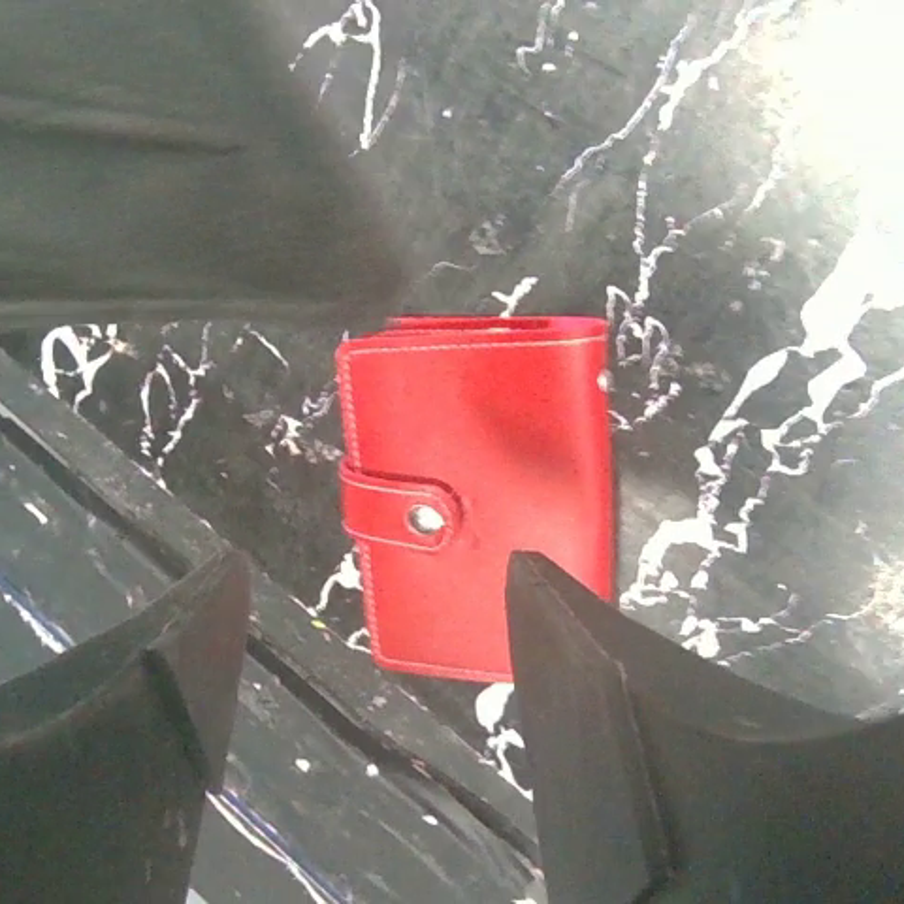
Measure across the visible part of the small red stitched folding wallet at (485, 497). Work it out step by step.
Physical span ~ 7.9 cm
Opposite edges: (344, 502), (613, 493)
Apparent span = sqrt((613 - 344)**2 + (502 - 493)**2) = 269 px
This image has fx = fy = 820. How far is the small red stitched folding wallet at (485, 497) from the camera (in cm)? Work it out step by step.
Distance from the camera = focal length * physical span / apparent span = 820 * 7.9 / 269 = 24.1 cm
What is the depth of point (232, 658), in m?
0.13
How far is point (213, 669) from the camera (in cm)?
11.2
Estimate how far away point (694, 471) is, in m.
0.22
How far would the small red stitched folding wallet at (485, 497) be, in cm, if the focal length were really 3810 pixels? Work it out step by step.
Distance from the camera = focal length * physical span / apparent span = 3810 * 7.9 / 269 = 111.9 cm
